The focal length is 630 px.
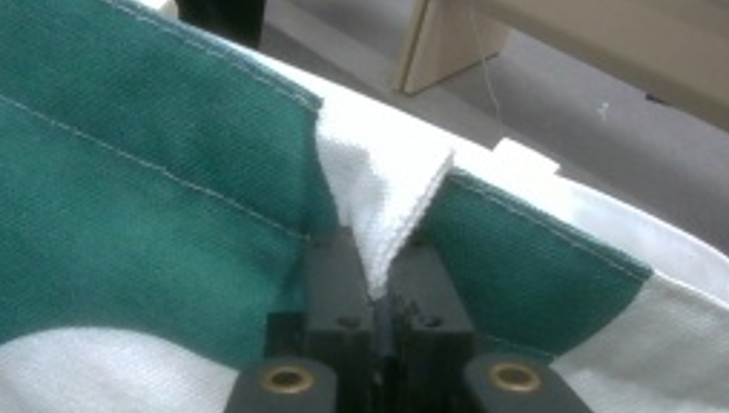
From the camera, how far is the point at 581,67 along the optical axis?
2486mm

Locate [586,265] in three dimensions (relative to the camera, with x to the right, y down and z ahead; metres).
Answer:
(0.038, 0.010, 0.111)

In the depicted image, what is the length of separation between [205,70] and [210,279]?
0.046m

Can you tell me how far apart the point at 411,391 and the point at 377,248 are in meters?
0.028

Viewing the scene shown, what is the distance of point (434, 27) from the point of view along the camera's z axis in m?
1.920

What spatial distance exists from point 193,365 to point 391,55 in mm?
2110

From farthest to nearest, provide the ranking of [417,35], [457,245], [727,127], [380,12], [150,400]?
1. [380,12]
2. [417,35]
3. [727,127]
4. [150,400]
5. [457,245]

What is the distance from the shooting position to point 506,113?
6.969ft

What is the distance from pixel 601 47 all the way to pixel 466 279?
167.3 cm

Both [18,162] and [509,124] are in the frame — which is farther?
[509,124]

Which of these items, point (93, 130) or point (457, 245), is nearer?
point (457, 245)

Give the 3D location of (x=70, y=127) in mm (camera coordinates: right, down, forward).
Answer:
(-70, -19, 143)

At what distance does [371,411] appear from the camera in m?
0.080

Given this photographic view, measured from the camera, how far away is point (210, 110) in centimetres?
13.9

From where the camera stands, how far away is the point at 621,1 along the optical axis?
5.106ft

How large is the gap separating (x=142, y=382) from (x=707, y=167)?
231.3 centimetres

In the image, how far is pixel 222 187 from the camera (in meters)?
0.138

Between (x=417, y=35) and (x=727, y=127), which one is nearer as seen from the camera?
(x=727, y=127)

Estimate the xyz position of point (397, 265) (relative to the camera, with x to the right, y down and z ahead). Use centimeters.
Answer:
(0.5, 0.9, 9.4)

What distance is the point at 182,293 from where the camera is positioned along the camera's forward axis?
13.6 cm

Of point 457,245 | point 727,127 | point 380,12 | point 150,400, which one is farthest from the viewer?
point 380,12

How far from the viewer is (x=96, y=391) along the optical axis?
0.473 feet
